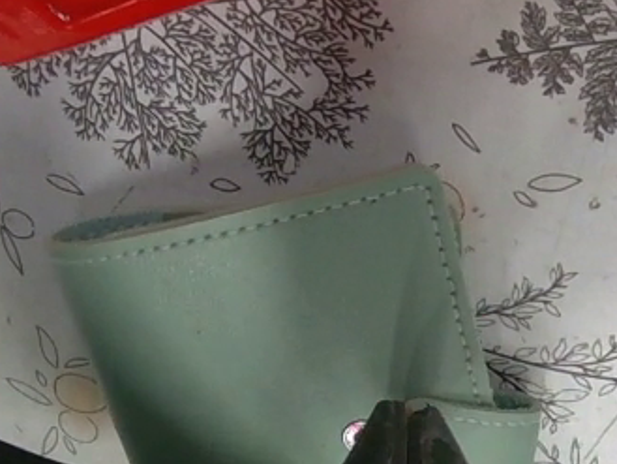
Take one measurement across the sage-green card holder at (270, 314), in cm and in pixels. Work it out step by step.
Actual span: about 7.6 cm
Edge pixels: (106, 392), (476, 331)
Apparent span = sqrt((476 - 106)^2 + (392 - 331)^2) = 375 px
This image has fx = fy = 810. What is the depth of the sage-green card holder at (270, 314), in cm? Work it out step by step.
Distance = focal length * actual span / apparent span = 810 * 7.6 / 375 = 16.4 cm
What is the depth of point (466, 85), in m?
0.142
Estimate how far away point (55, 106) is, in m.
0.152
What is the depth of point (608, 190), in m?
0.148
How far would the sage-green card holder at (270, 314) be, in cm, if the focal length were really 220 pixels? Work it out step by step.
Distance = focal length * actual span / apparent span = 220 * 7.6 / 375 = 4.5 cm
